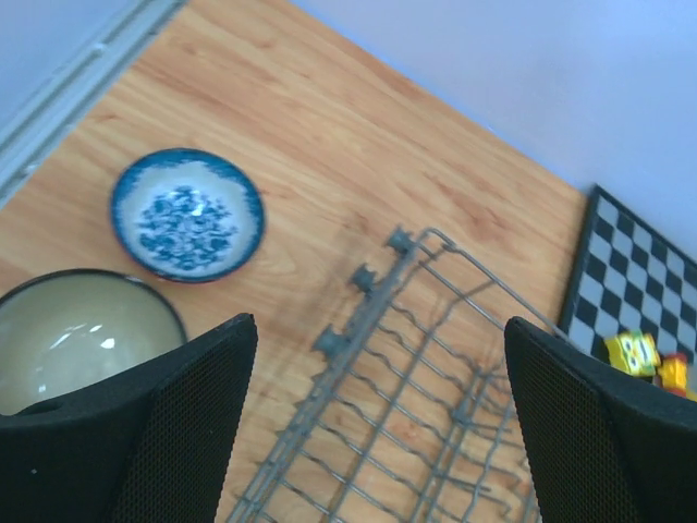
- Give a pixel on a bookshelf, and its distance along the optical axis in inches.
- I'd need a view that shows the bookshelf, and this one doesn't.
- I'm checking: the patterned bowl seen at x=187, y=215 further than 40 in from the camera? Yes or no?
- no
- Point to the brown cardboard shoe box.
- I can't see the brown cardboard shoe box here.
